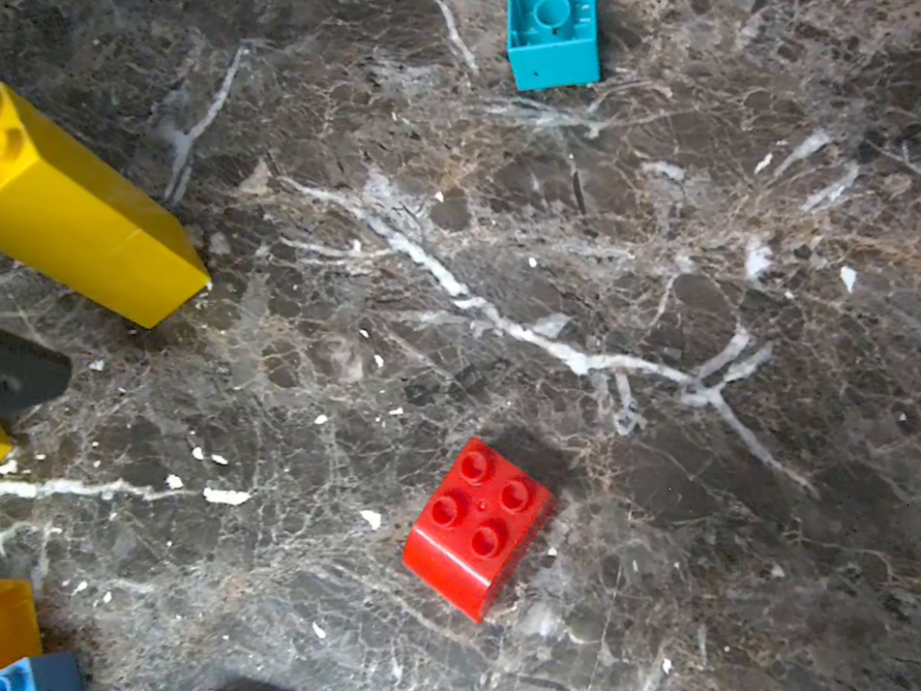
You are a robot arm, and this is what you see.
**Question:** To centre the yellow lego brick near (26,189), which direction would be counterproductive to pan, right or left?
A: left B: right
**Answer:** B

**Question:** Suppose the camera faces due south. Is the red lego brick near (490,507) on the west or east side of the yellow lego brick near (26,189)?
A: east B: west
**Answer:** B

